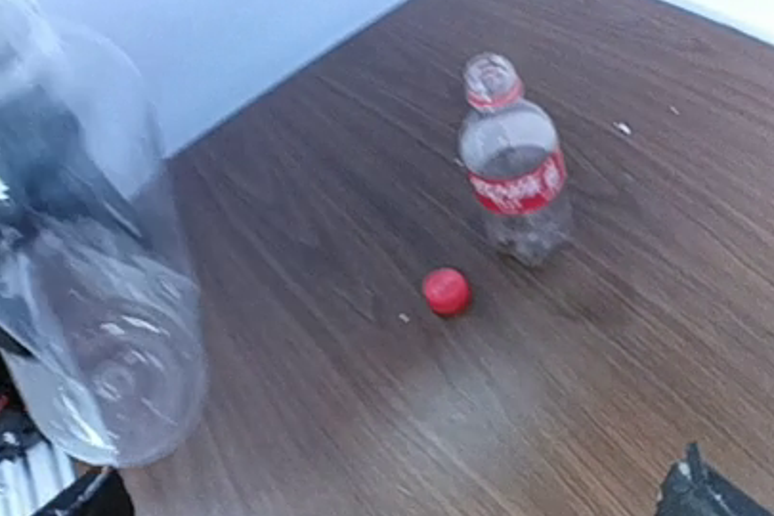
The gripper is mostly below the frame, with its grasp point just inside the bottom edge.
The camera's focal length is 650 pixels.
Q1. is the small bottle at (x=511, y=140) more right than the gripper fingers
a. No
b. Yes
A1. b

Q2. How far do I need to slide sideways to line up with the red cap at (x=446, y=291)?
a. 3.9 centimeters left
b. 3.9 centimeters right
A2. b

Q3. Distance from the jaw tips to the red cap at (x=446, y=291) along the approach axis?
a. 30.7 centimeters
b. 63.9 centimeters
A3. a

Q4. how far till the fingertips are even with the small bottle at (x=511, y=140)
a. 9.5 centimeters
b. 50.0 centimeters
c. 28.7 centimeters
d. 16.5 centimeters
A4. c

